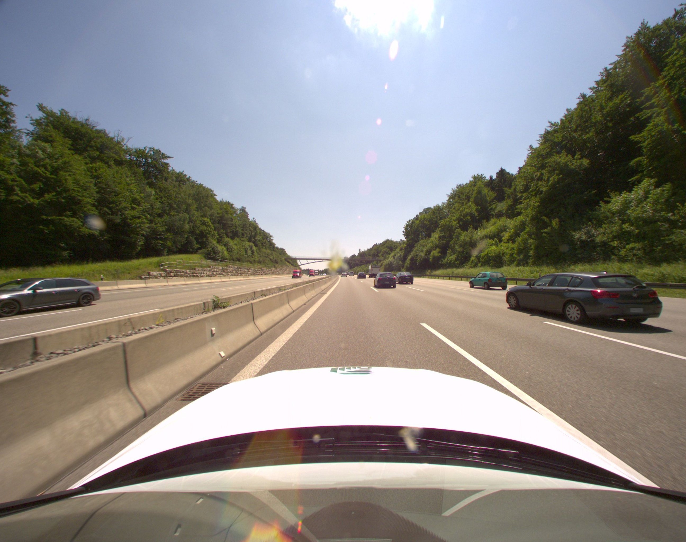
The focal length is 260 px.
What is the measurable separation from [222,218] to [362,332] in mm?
84716

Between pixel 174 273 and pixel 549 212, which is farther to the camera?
pixel 174 273

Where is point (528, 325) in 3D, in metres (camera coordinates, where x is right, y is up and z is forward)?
(4.83, -1.49, 6.87)

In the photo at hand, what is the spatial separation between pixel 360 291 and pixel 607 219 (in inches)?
1074

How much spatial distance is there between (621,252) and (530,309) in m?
22.2

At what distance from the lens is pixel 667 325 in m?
5.75

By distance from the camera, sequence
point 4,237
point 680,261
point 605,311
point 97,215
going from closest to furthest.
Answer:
point 605,311
point 680,261
point 4,237
point 97,215

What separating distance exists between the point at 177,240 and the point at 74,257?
19.7 meters

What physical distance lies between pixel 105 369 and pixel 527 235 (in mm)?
50151

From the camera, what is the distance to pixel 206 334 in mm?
4196

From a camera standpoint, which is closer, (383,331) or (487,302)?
(383,331)

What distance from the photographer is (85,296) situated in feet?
40.4

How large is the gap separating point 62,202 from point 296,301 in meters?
34.3

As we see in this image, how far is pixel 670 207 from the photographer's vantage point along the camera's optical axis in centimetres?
1990

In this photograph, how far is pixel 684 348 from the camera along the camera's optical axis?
187 inches

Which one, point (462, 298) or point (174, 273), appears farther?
point (174, 273)

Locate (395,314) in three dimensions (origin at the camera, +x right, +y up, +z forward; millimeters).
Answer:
(1667, -1575, 9064)

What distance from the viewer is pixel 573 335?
5.81m

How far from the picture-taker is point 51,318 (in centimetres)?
933

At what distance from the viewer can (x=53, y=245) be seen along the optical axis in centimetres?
2888

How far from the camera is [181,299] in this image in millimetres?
15738

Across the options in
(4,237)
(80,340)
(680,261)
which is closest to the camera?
(80,340)

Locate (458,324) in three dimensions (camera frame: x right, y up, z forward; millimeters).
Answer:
(3100, -1518, 7212)
